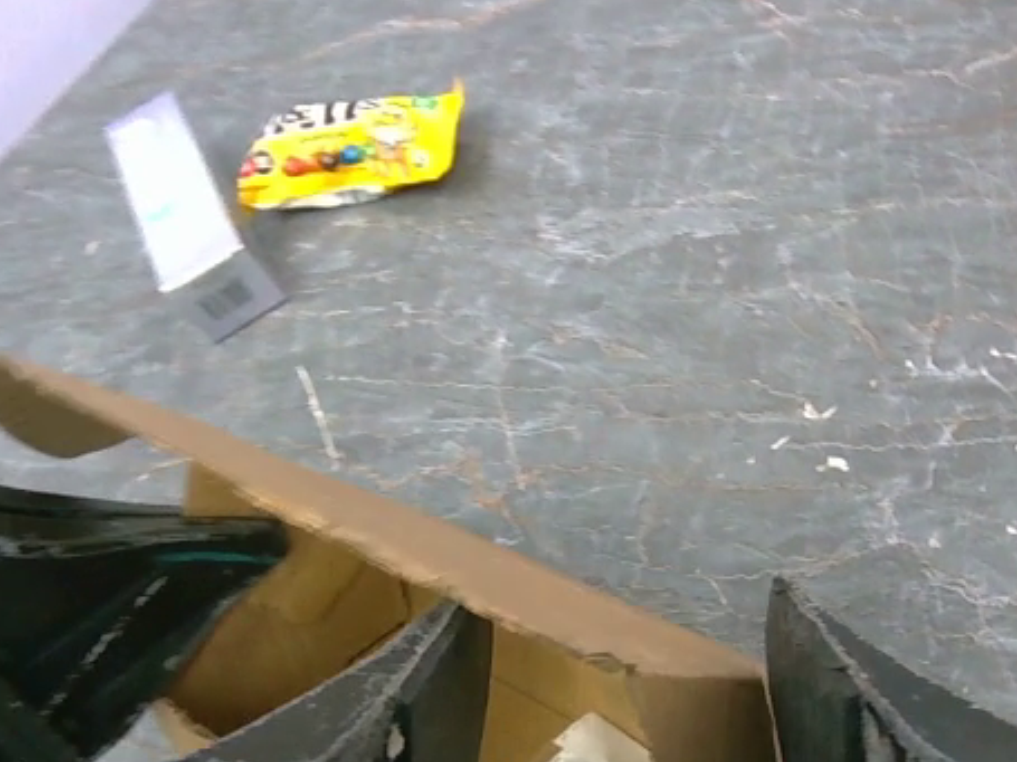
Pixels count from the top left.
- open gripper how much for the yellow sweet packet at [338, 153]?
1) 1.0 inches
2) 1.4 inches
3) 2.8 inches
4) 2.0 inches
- 4) 2.0 inches
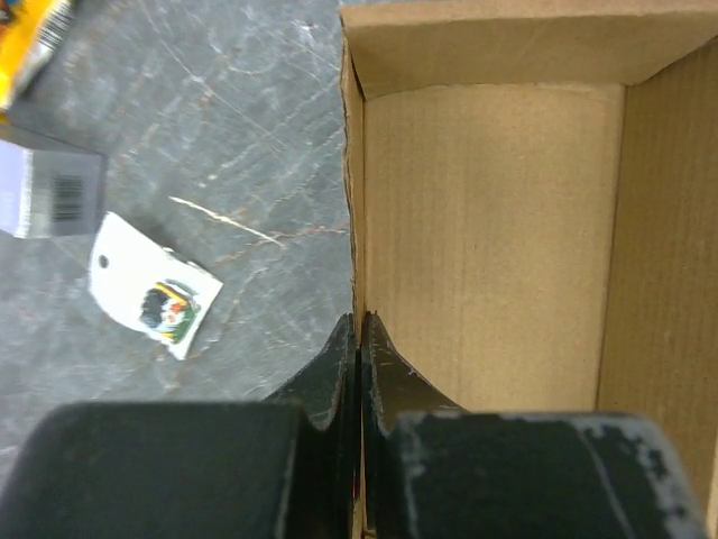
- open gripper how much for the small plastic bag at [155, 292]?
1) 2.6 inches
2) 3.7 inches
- 1) 2.6 inches
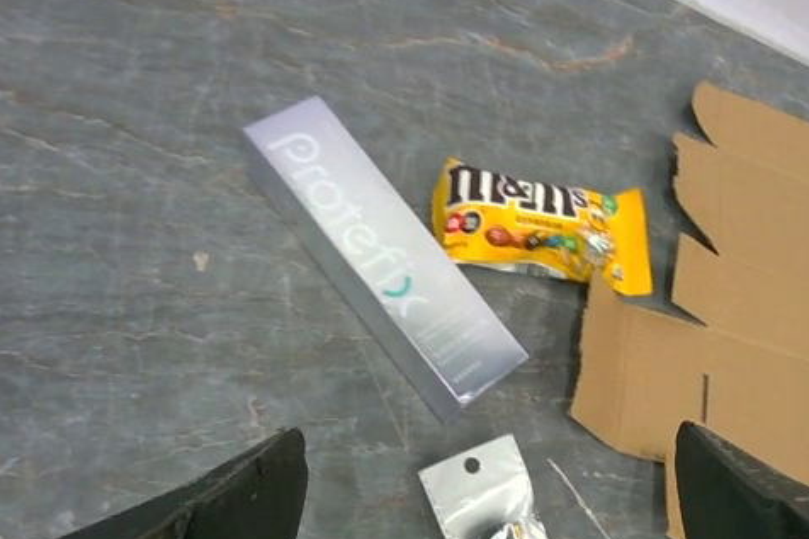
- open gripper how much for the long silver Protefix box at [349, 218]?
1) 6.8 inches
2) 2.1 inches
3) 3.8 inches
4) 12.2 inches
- 2) 2.1 inches
